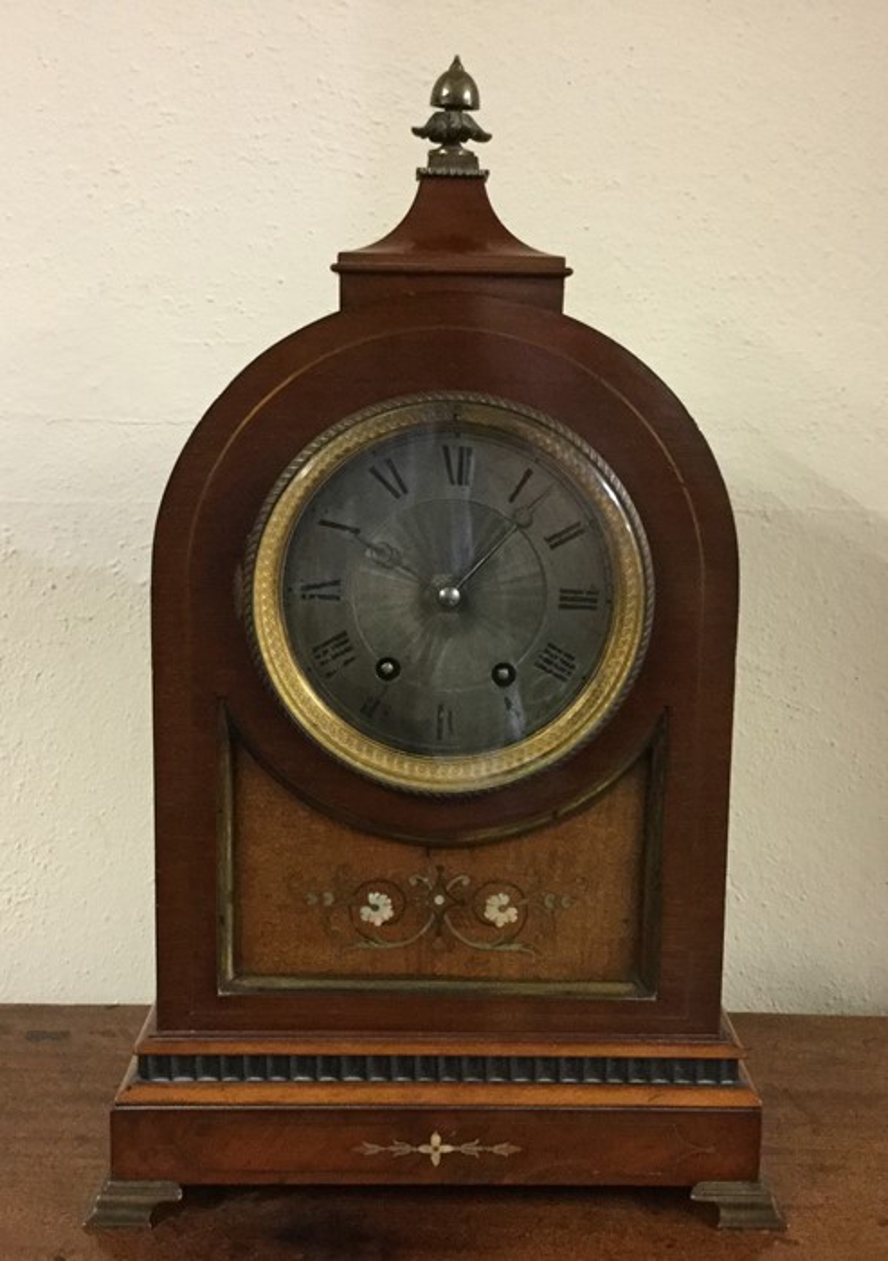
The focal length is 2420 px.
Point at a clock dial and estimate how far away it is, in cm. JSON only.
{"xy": [449, 593], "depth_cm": 86.4}
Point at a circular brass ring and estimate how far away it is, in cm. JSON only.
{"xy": [451, 764], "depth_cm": 87.6}
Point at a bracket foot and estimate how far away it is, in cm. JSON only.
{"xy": [130, 1204], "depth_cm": 88.0}
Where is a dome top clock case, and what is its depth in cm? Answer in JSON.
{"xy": [445, 744], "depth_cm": 87.7}
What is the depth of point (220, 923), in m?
0.89
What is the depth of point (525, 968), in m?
0.89
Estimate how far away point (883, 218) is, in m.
1.07
